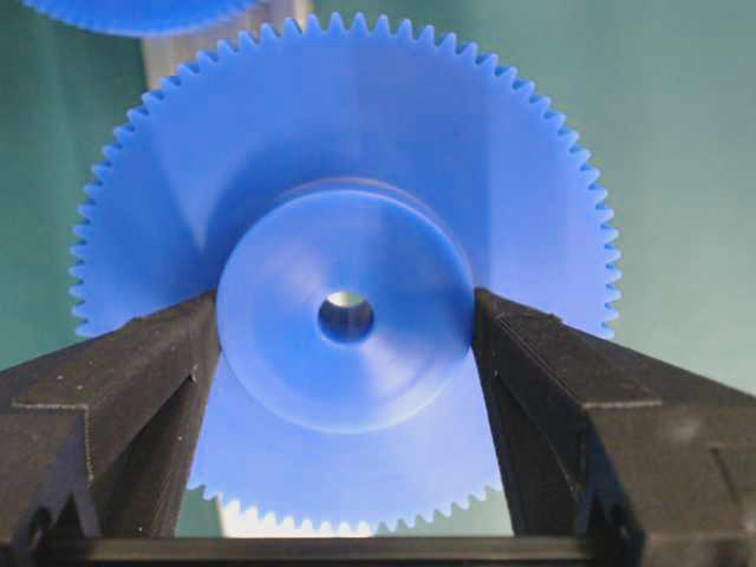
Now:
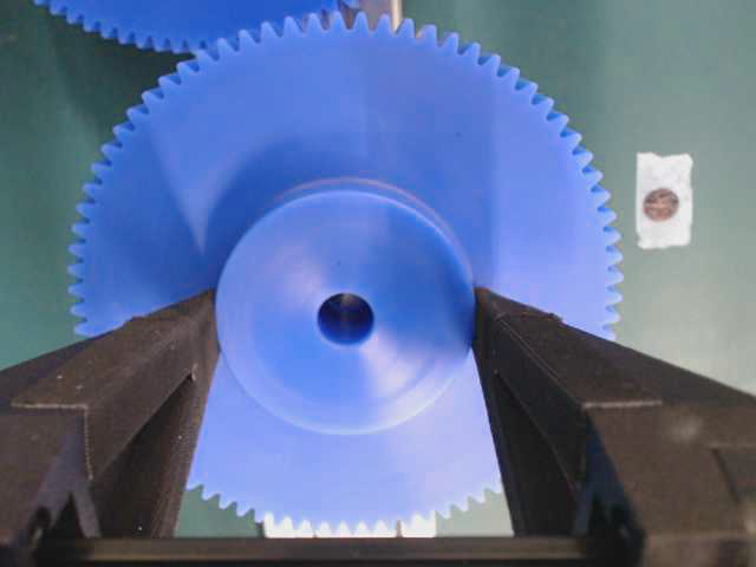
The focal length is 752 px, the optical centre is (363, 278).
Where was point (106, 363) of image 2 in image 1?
on the gripper
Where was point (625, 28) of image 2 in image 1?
[506, 32]
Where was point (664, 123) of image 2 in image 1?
hidden
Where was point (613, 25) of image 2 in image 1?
[496, 30]
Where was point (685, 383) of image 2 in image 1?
on the gripper
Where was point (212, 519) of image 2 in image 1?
hidden
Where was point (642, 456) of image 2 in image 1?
on the gripper
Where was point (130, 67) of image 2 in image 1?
[117, 67]
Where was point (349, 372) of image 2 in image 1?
moved
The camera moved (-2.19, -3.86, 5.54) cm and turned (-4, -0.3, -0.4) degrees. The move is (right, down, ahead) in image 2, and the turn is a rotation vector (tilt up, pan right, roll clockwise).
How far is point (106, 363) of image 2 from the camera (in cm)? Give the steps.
Match in image 1: it moves with the camera, so can't triangulate
Estimated depth ≈ 11.4 cm
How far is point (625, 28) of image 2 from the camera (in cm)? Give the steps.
Match in image 1: (506, 32)
Lens distortion: small
Corrected for the turn = (506, 32) rotated by (4, 0.3, 0.4) degrees = (516, -27)
Parallax in x = 516 - 625 = -109 px
Pixels from centre = 516 - 363 = 153 px
Depth = (focal length · move right - pixels from centre · move ahead) / parallax = (752 · (-2.19) - 153 · 5.54) / (-109) = (-1646.88 - 847.62) / (-109) = -2494.5 / (-109) = 22.9 cm
